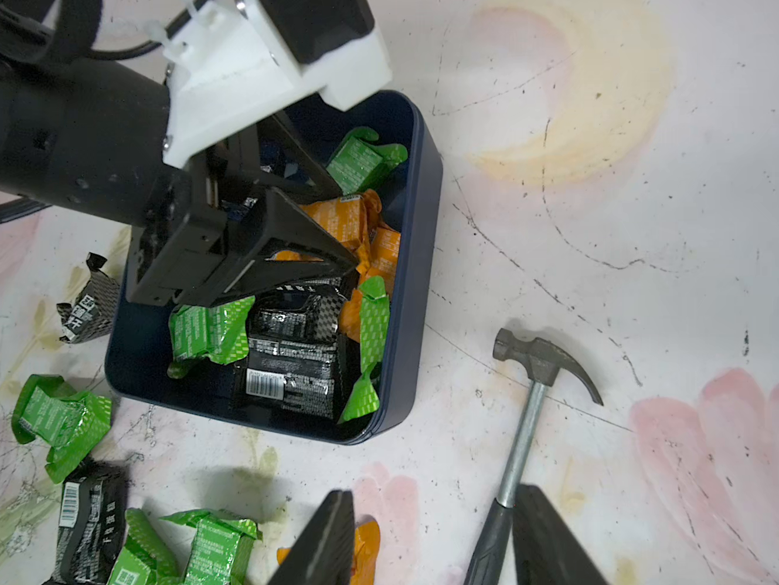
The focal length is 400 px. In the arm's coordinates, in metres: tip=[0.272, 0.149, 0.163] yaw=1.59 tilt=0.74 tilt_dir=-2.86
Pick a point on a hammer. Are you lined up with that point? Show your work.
Hammer: at (526, 422)
Going straight down, the gripper lands at: (489, 441)
Gap right in the image ~ 0.022 m
Gap up in the image ~ 0.012 m
Image right, in the arm's axes = (cos(yaw), sin(yaw)) = (cos(1.59), sin(1.59)) = (-0.019, 1.000)
Image up, in the arm's axes = (-sin(yaw), cos(yaw)) = (-1.000, -0.019)
Move = gap right * image right + gap up * image up = 0.022 * (-0.019, 1.000) + 0.012 * (-1.000, -0.019) = (-0.012, 0.022) m
Target = tip + move = (0.272, 0.149) + (-0.012, 0.022) = (0.260, 0.171) m
Length of the move = sqrt((-0.012)**2 + 0.022**2) = 0.025 m
Lined up (within 0.02 m)? 0.025 >= 0.02, so no
